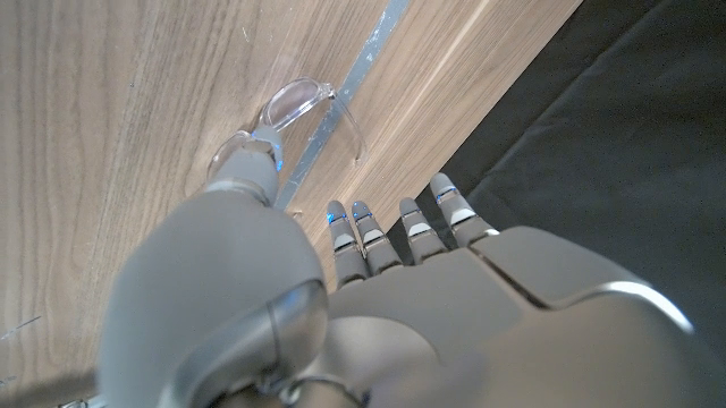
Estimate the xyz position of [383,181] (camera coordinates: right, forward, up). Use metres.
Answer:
(0.042, 0.398, 0.042)

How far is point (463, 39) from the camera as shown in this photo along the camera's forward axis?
0.963 feet

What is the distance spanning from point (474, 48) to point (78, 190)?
0.418m

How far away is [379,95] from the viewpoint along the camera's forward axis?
286 millimetres

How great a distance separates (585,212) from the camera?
0.315m

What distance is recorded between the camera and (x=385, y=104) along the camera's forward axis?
0.299 metres

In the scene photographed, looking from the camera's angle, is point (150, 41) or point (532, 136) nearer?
point (150, 41)

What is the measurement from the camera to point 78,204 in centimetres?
20.7

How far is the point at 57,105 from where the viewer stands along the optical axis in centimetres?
16.3

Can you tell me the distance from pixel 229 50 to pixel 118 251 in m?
0.214

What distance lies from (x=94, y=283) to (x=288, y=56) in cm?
29.0

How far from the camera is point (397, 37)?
0.252 meters

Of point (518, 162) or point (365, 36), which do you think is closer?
point (365, 36)

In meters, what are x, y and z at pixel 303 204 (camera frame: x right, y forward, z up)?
(-0.073, 0.340, 0.008)

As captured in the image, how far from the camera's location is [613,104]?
314 mm

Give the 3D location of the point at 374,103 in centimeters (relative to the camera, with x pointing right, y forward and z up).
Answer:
(2.0, 29.1, 11.4)

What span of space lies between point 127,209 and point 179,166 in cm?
6.1

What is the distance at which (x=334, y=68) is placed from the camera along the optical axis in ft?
0.787

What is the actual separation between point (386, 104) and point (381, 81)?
3.0cm

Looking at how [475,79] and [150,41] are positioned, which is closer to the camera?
[150,41]

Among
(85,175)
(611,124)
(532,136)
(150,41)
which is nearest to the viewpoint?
(150,41)

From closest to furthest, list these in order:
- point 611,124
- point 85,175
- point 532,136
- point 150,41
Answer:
point 150,41 → point 85,175 → point 611,124 → point 532,136

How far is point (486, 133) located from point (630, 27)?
18.8 centimetres
